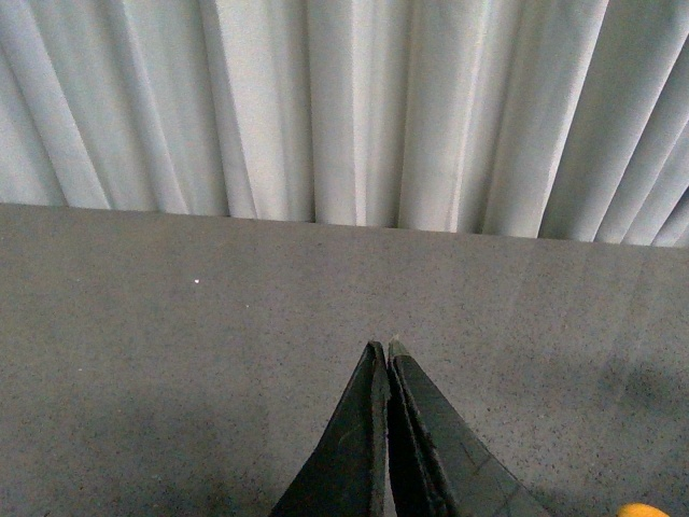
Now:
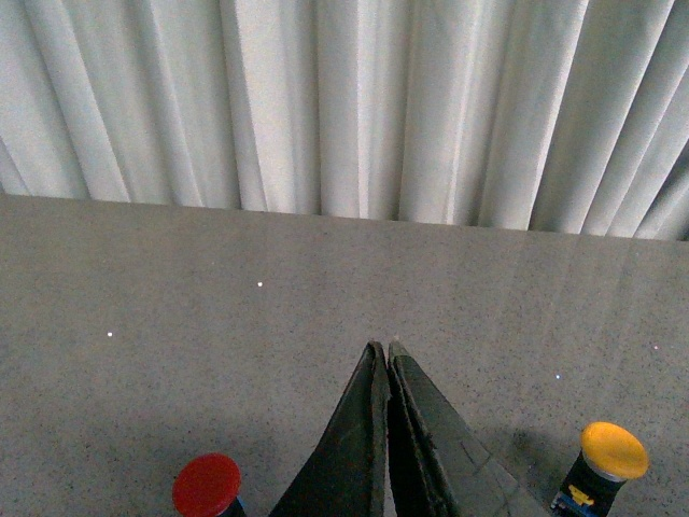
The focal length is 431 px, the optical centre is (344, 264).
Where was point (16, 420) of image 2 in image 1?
out of view
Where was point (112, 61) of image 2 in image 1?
[83, 58]
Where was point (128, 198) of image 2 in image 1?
[108, 205]
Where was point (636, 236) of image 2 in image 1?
[654, 244]
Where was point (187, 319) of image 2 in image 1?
[165, 347]
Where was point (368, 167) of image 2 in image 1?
[365, 171]
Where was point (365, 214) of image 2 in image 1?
[362, 222]
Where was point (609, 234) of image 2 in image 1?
[625, 242]
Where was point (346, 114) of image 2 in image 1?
[340, 115]
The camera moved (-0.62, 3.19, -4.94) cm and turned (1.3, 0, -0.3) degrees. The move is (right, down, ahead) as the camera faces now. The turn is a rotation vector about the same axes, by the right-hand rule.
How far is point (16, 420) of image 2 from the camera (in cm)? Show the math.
In image 1: out of view, so can't triangulate
Depth ≈ 36.4 cm
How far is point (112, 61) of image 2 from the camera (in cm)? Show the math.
In image 1: (83, 58)
Lens distortion: small
With the camera's turn undone = (83, 58) rotated by (-1.3, 0, 0.3) degrees = (87, 69)
Shift in x = 87 − 112 = -25 px
Pixels from centre = 87 − 344 = -257 px
Depth = (focal length × move right − pixels from centre × move ahead) / shift = (431 × (-0.62) − (-257) × (-4.94)) / (-25) = (-267.22 − 1269.58) / (-25) = -1536.8 / (-25) = 61.5 cm
